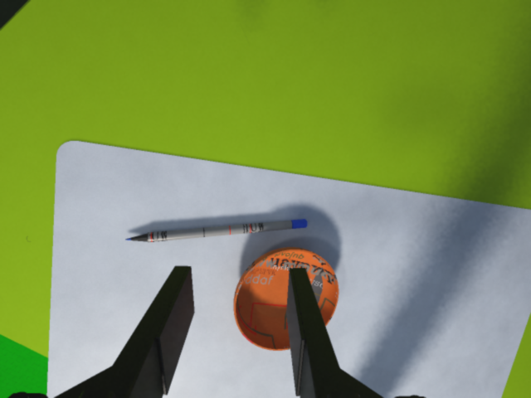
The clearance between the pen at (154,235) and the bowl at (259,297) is 0.015 meters.
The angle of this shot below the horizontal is 72 degrees.
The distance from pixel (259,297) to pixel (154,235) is 0.105 meters.
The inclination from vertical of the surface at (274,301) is 90 degrees.
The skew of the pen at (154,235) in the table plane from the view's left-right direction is 1 degree.
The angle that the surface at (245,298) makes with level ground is 34 degrees.
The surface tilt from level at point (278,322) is 33 degrees.
